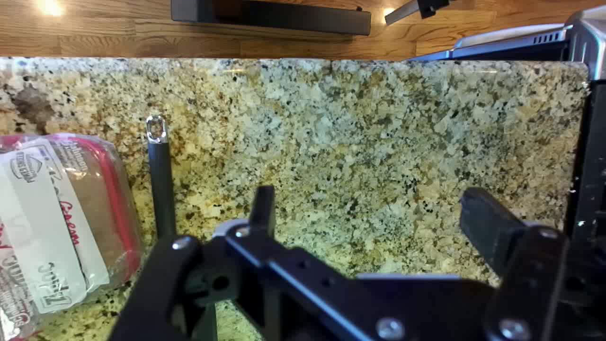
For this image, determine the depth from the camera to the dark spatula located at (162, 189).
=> From the viewpoint of this photo, the dark spatula located at (162, 189) is 0.387 meters away.
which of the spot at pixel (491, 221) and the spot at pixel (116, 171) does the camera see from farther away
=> Measured from the camera, the farther of the spot at pixel (491, 221) and the spot at pixel (116, 171) is the spot at pixel (116, 171).
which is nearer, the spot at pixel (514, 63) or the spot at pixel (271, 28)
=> Of the spot at pixel (271, 28) and the spot at pixel (514, 63), the one nearer the lens is the spot at pixel (514, 63).
